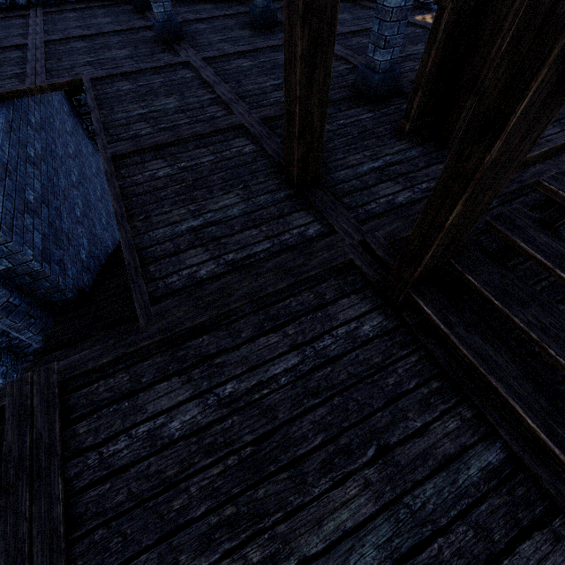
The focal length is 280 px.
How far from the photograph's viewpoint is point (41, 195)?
5145 mm

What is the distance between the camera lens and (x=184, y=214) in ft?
10.6

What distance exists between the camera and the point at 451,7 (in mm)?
2846

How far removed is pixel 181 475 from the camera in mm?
1804

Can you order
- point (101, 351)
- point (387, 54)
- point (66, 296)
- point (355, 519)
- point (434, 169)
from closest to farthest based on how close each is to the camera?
point (355, 519) < point (101, 351) < point (434, 169) < point (387, 54) < point (66, 296)

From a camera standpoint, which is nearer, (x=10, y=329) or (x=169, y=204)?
(x=169, y=204)

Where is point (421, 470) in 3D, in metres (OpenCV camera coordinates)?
(0.89, 1.20, 1.80)

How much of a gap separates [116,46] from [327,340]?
27.9ft

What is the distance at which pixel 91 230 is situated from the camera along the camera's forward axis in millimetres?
7125

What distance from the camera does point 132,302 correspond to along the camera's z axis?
4.11 metres

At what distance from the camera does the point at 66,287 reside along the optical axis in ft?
15.2

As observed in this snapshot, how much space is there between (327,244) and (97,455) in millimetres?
2494

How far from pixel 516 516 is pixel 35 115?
400 inches

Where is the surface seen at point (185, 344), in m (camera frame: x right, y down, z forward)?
(-0.79, 0.51, 2.31)

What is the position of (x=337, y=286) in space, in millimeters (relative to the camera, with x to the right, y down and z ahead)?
(513, 37, 2627)

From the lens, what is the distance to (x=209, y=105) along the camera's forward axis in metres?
4.80

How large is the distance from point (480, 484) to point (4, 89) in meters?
8.65

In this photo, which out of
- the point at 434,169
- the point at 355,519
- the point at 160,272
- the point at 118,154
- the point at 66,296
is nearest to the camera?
the point at 355,519

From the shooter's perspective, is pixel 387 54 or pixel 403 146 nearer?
pixel 403 146

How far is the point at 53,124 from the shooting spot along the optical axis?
769 centimetres

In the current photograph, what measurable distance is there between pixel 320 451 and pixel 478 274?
5.50 ft

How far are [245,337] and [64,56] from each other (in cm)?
812

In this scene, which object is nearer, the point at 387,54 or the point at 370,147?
the point at 370,147
